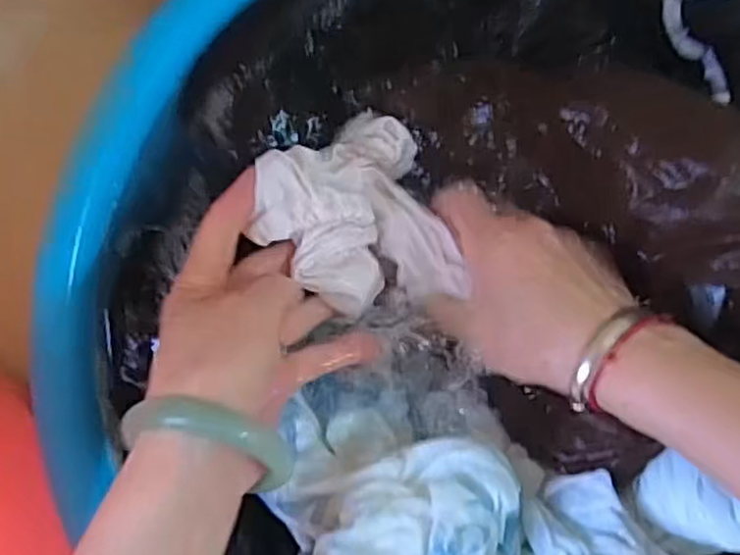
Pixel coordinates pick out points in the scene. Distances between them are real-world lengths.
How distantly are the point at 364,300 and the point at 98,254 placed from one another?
0.15 m

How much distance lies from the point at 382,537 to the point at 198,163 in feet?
0.70

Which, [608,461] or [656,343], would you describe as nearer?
[656,343]

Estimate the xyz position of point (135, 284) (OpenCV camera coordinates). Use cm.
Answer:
(-12.6, 0.4, 39.4)

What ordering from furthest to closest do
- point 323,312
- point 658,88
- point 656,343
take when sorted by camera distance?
point 323,312
point 658,88
point 656,343

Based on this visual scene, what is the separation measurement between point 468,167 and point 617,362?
133 millimetres

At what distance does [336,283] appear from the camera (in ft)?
1.21

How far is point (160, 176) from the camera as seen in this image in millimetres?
395

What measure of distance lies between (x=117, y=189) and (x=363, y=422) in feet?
0.60

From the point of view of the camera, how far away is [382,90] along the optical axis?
0.40 metres

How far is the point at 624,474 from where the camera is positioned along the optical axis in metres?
0.37

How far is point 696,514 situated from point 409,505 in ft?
0.45

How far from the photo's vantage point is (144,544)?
0.25m

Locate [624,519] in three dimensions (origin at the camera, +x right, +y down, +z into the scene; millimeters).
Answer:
(120, 114, 345)

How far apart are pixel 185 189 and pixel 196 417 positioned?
0.519ft

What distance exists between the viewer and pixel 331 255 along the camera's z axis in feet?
1.22

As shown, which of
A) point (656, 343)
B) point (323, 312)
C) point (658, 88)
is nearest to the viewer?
point (656, 343)

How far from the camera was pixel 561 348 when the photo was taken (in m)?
0.33

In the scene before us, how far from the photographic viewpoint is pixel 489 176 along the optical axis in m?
0.39

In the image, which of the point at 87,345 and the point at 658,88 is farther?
the point at 87,345

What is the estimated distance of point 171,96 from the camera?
396 millimetres

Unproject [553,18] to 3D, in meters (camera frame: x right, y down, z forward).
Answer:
(0.098, -0.138, 0.389)
